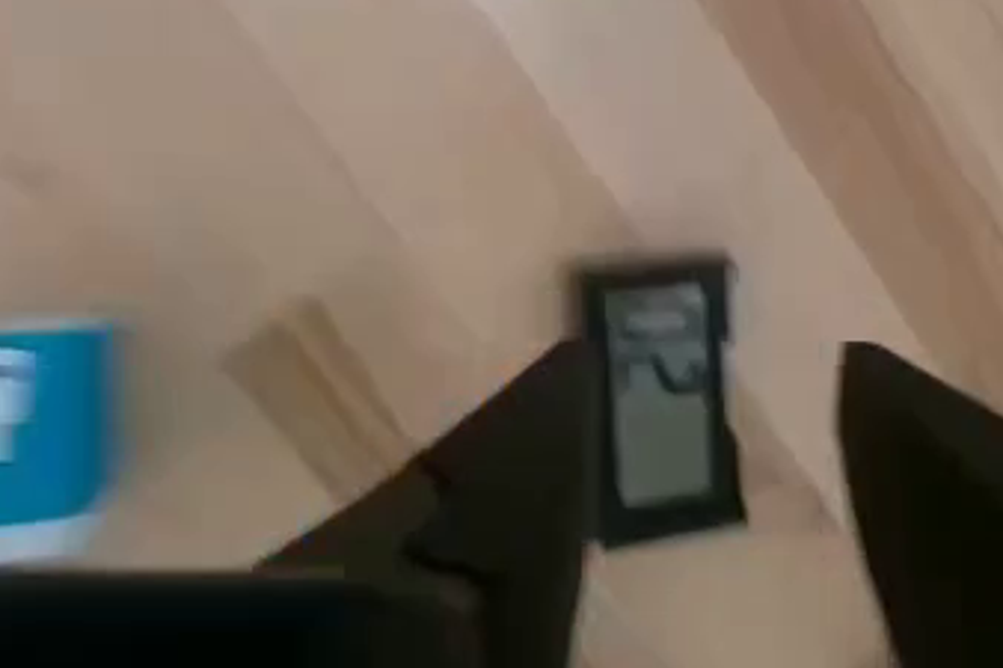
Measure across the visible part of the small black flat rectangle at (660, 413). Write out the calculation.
Physical size ≈ 6.2 cm
Edges: (650, 259), (669, 534)
Size in the image = sqrt((669 - 650)^2 + (534 - 259)^2) = 276 px
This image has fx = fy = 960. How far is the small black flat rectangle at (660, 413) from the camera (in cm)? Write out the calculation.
Depth = focal length * physical size / size in the image = 960 * 6.2 / 276 = 21.6 cm
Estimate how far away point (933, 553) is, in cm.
7.9
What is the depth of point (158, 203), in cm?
18.6
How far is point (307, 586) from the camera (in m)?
0.04
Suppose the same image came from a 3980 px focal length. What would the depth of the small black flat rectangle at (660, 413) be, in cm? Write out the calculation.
Depth = focal length * physical size / size in the image = 3980 * 6.2 / 276 = 89.4 cm
